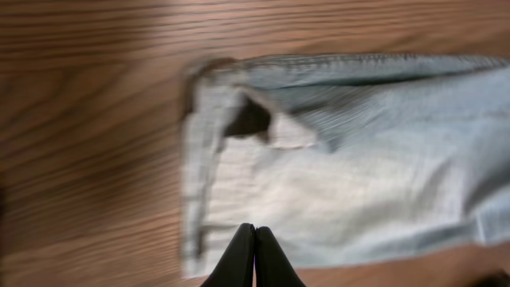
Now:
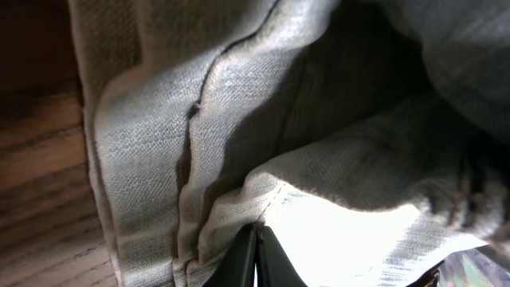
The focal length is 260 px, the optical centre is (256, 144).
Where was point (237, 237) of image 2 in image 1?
on the gripper
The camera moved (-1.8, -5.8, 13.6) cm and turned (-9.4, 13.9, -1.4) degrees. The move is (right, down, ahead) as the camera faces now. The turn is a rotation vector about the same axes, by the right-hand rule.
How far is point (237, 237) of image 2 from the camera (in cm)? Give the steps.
In image 1: it moves with the camera, so can't triangulate
Estimated depth ≈ 8.0 cm
